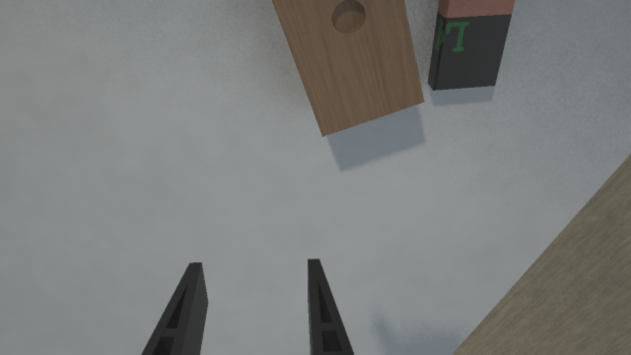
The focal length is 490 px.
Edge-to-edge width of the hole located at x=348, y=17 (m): 0.011 metres
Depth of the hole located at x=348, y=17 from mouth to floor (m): 0.003 metres
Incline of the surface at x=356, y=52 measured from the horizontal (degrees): 0 degrees
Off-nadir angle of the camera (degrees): 38 degrees
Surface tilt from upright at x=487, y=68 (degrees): 90 degrees
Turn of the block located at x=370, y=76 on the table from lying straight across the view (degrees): 72 degrees
